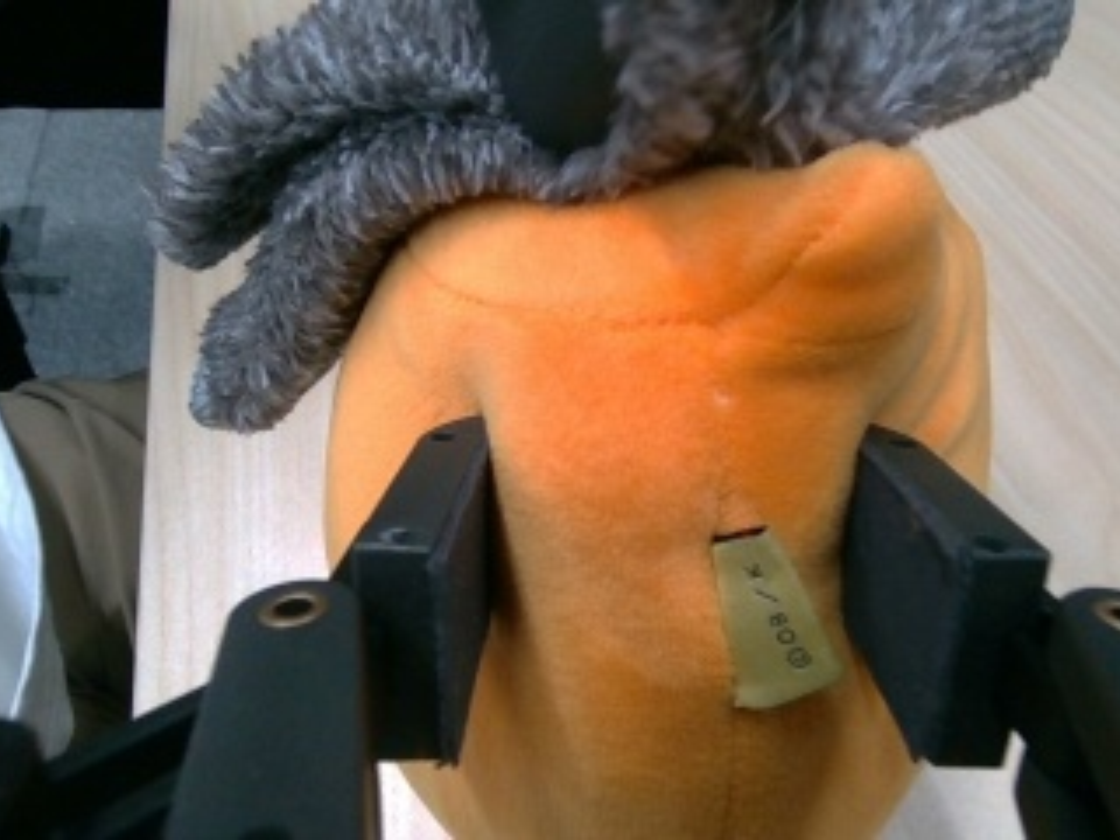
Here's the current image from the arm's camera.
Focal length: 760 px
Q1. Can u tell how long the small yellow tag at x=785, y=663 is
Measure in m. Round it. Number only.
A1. 0.02

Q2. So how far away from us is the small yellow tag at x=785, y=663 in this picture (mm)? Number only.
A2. 80

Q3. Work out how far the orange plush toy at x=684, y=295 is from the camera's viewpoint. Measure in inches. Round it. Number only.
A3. 3

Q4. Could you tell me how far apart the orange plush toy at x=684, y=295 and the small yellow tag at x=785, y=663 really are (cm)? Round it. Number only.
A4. 4

